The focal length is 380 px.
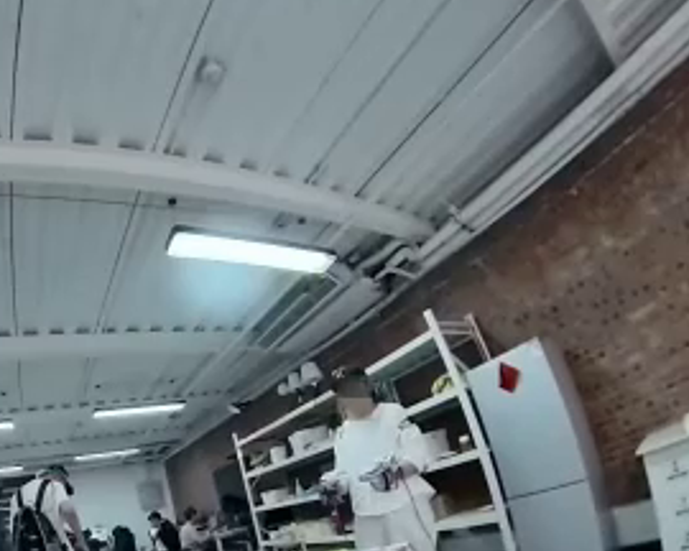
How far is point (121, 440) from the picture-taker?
4.240 m

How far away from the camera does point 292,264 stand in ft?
9.107

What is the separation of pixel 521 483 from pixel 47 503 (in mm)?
3029

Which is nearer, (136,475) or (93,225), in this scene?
(93,225)

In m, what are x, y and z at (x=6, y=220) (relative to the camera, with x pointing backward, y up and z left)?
(-1.738, 0.473, 1.895)

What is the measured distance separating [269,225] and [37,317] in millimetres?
2074

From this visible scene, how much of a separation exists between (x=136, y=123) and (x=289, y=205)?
1.082 metres

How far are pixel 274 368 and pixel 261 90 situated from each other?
3.635 metres

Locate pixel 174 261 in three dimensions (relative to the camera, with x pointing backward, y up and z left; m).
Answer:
(-2.829, 0.156, 1.265)

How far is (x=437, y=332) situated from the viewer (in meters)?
2.926

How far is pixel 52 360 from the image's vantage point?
3029 mm

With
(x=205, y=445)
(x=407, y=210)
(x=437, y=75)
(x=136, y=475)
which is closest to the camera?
(x=437, y=75)

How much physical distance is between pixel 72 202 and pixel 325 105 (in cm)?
157.0

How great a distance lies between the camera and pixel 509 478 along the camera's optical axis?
2491 mm

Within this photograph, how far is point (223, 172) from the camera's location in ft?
7.448

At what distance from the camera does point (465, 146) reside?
3.130m

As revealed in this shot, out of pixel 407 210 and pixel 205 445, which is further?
pixel 205 445

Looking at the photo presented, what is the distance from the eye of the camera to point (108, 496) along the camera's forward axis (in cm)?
379.2

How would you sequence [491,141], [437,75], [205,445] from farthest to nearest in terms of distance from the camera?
1. [205,445]
2. [491,141]
3. [437,75]

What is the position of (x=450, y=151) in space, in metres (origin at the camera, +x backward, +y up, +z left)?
(-3.113, 0.912, -0.798)

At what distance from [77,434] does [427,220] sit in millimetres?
4822

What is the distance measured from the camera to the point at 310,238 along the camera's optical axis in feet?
10.938

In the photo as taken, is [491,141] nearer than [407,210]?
Yes
